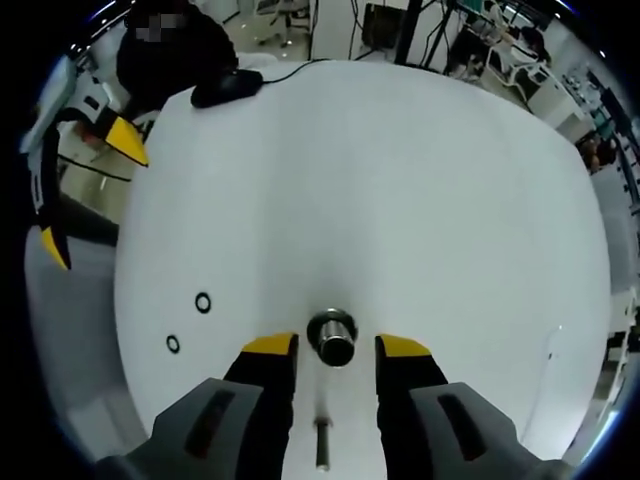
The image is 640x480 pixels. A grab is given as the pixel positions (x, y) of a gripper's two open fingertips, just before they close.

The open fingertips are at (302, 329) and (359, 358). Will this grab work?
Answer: Yes

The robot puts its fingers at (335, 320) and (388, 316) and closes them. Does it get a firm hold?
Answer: No

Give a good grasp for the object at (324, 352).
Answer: [[301, 344], [366, 332]]

